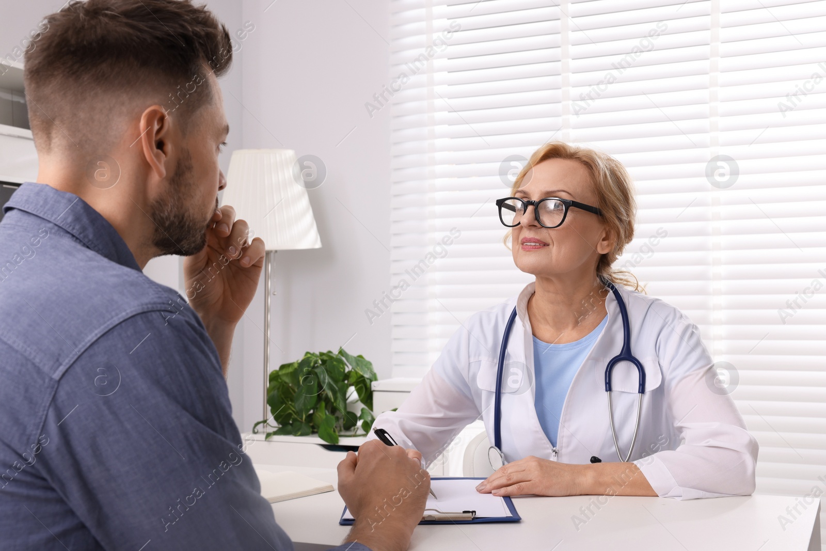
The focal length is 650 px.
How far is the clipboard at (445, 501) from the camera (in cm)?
110.9
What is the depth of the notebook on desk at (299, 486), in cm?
136.4
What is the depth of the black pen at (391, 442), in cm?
134.9
